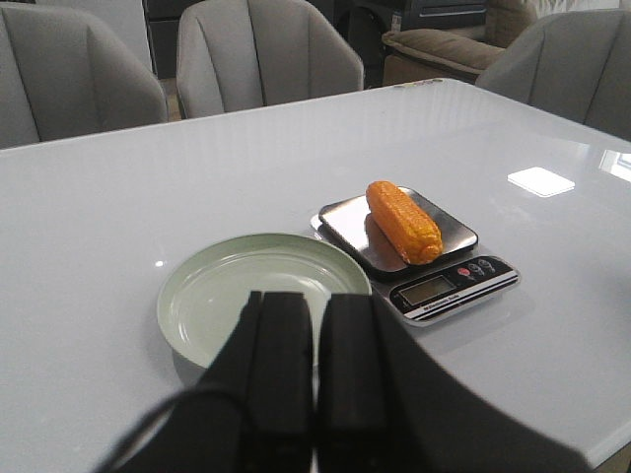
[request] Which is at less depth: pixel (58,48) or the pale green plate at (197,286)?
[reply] The pale green plate at (197,286)
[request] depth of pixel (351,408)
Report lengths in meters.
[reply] 0.079 meters
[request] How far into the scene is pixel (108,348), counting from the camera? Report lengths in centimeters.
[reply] 42.9 centimeters
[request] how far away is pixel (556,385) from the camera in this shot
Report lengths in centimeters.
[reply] 40.6 centimeters
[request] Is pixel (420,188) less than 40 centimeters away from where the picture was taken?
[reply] Nope
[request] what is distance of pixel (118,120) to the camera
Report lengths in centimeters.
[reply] 107.4 centimeters
